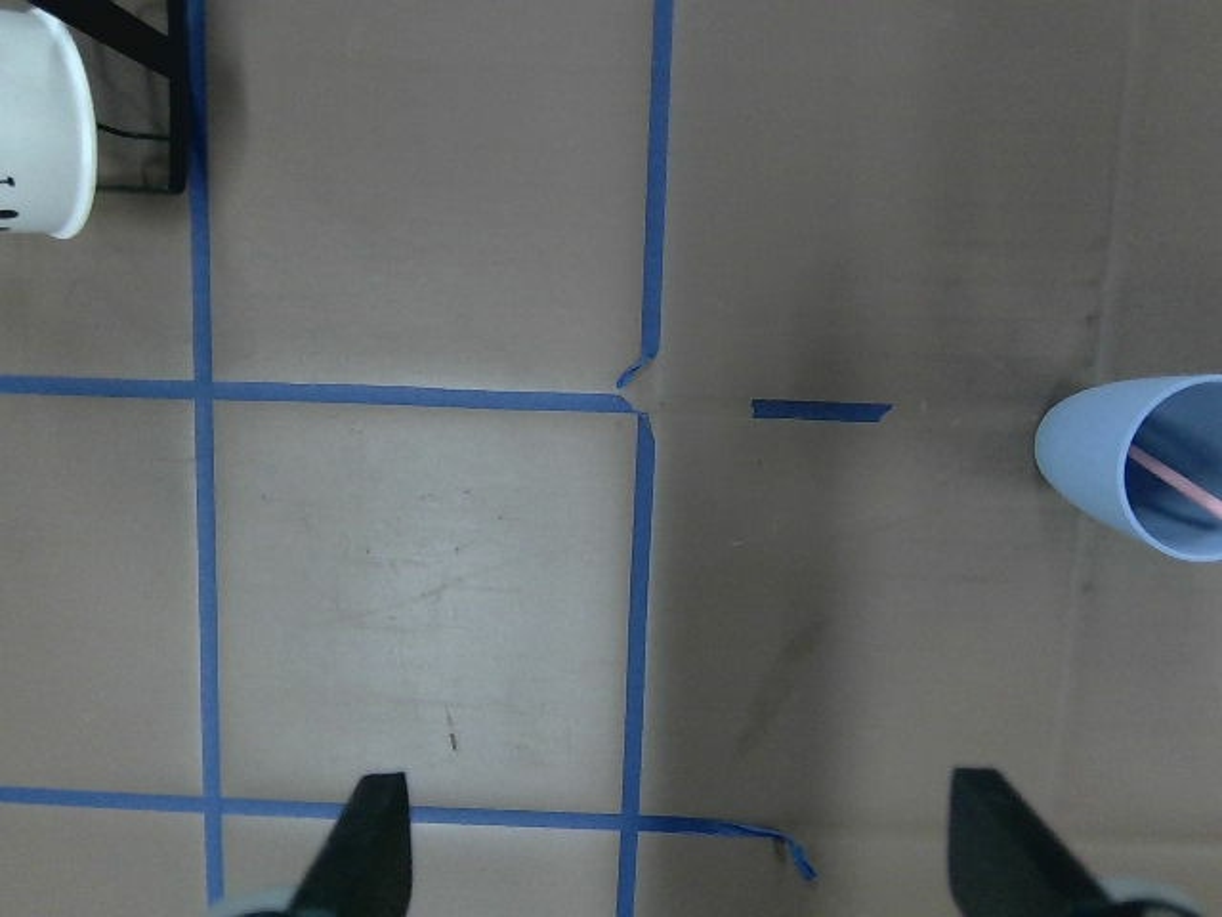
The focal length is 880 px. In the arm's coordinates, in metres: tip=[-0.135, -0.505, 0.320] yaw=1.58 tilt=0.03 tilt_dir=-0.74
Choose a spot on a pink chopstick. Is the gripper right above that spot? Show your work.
Pink chopstick: at (1169, 476)
Spot straight below the gripper: (650, 493)
Error right in the picture ≈ 0.253 m
Error up in the picture ≈ 0.015 m
Picture right, in the arm's axes = (cos(yaw), sin(yaw)) = (cos(1.58), sin(1.58)) = (-0.009, 1.000)
Picture up, in the arm's axes = (-sin(yaw), cos(yaw)) = (-1.000, -0.009)
Move = error right × picture right + error up × picture up = 0.253 × (-0.009, 1.000) + 0.015 × (-1.000, -0.009) = (-0.017, 0.253) m
Target = tip + move = (-0.135, -0.505) + (-0.017, 0.253) = (-0.152, -0.252) m
Length of the move = √((-0.017)² + 0.253²) = 0.254 m
Lined up (within 0.02 m)? 0.254 ≥ 0.02, so no
